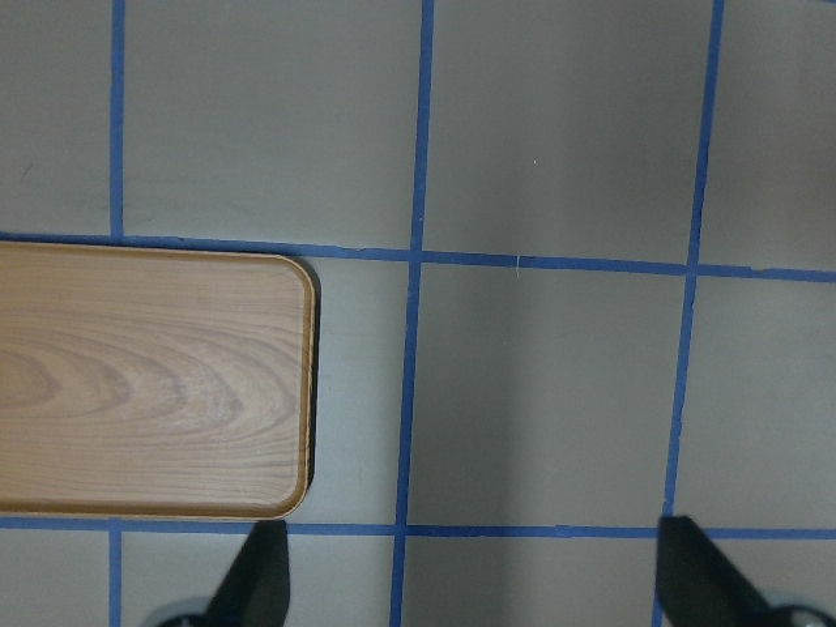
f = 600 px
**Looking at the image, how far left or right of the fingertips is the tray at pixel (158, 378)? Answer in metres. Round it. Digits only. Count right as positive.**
-0.23

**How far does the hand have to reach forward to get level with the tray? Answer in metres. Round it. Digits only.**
0.34

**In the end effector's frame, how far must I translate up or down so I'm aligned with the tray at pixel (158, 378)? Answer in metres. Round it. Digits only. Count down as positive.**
0.03

